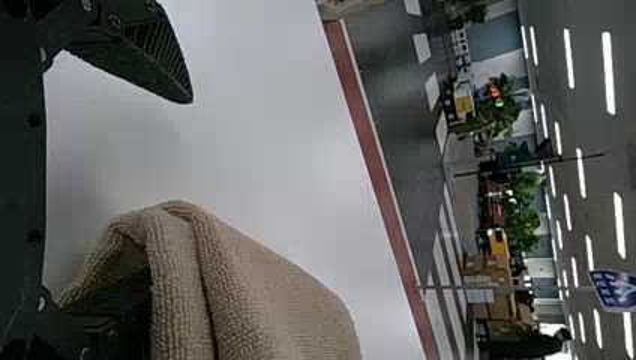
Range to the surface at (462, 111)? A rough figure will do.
About 829 cm.
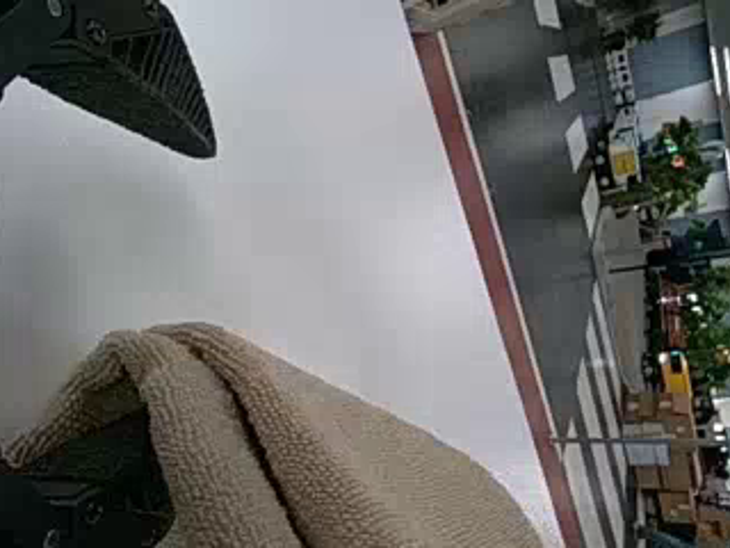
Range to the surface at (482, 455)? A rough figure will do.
About 46 cm.
